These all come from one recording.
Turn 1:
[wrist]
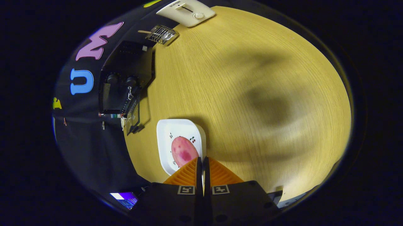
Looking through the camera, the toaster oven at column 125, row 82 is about 0.229 meters away.
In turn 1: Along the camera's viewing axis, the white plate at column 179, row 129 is 0.204 meters out.
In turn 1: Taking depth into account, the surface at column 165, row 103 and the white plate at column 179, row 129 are 0.095 meters apart.
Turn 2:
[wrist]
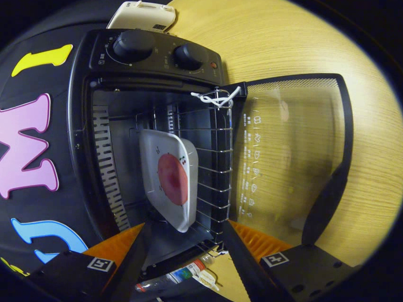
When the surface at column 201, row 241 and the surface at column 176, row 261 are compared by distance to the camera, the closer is the surface at column 176, row 261.
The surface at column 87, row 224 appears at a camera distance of 0.378 meters.
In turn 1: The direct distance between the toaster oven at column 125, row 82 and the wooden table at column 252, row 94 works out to 0.334 meters.
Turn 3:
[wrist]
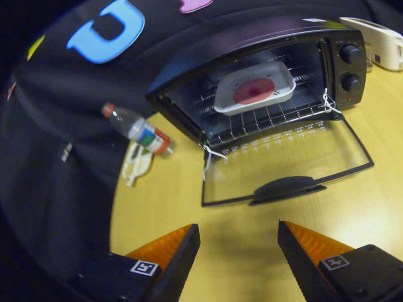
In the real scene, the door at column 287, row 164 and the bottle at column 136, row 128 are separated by 0.303 meters, point to point.
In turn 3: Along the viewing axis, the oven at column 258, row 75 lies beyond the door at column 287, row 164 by 0.044 meters.
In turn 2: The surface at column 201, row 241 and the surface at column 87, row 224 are 0.458 meters apart.
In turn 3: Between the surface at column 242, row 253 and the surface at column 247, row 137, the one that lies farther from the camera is the surface at column 247, row 137.
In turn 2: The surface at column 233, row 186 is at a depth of 0.217 meters.
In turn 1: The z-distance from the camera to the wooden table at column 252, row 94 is 0.141 meters.
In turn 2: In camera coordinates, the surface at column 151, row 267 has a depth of 0.134 meters.
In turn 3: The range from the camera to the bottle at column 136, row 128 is 0.341 meters.
